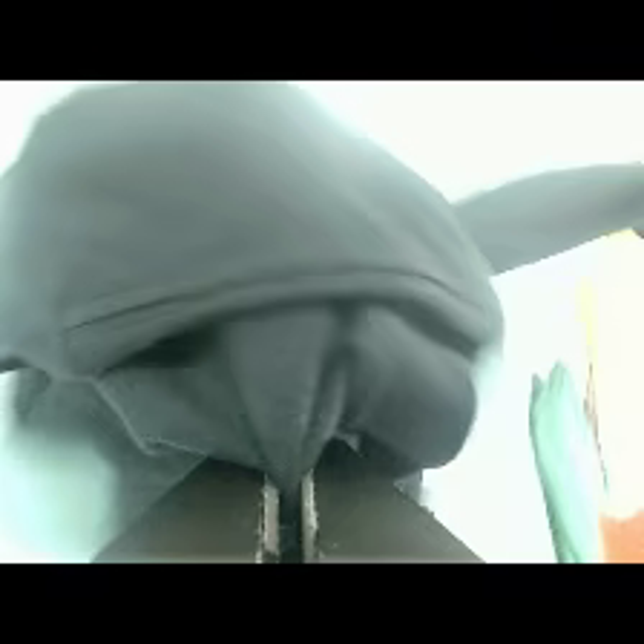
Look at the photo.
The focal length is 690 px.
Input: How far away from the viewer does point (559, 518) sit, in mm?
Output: 1093 mm
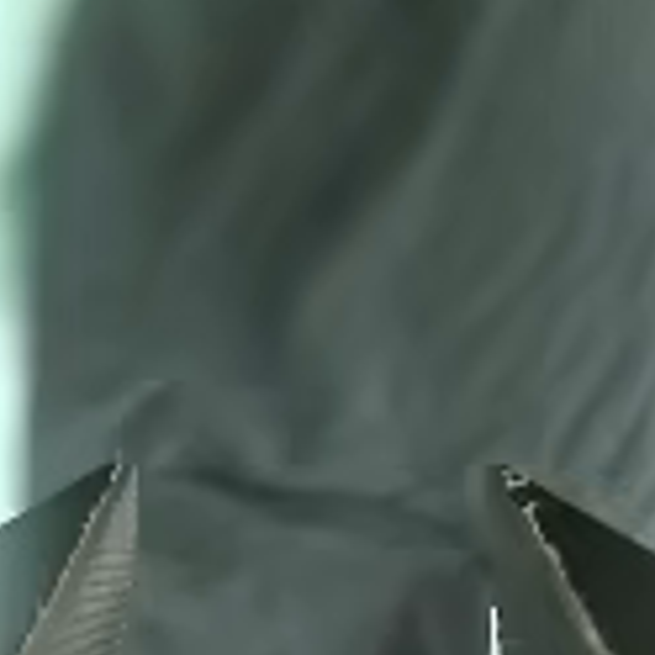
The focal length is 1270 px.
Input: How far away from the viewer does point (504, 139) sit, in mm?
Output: 319 mm
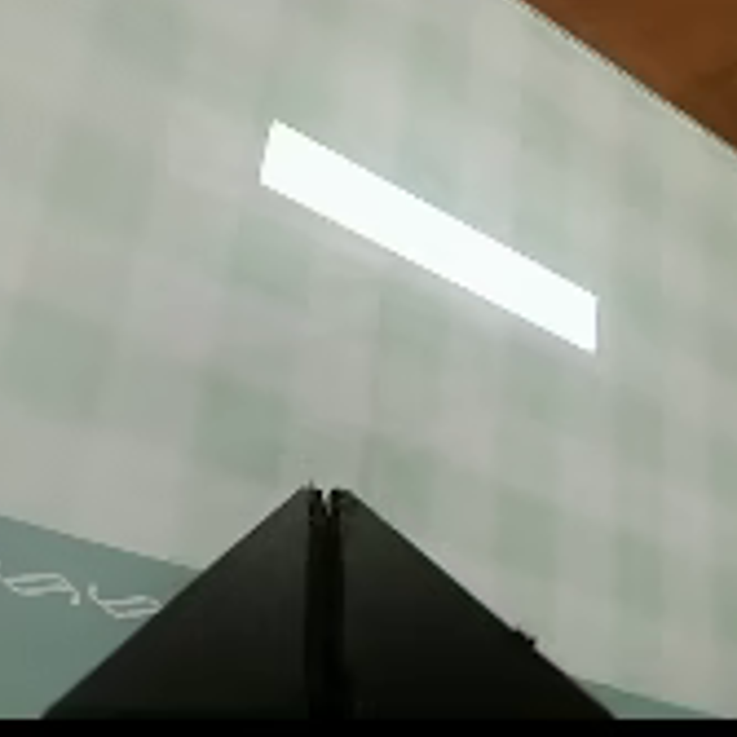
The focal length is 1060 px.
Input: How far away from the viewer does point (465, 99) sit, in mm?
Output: 562 mm
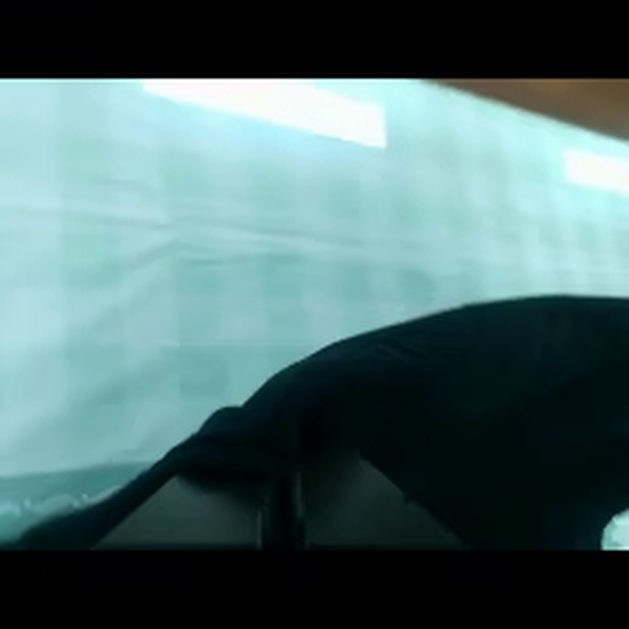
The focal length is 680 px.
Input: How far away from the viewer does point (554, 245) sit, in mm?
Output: 813 mm
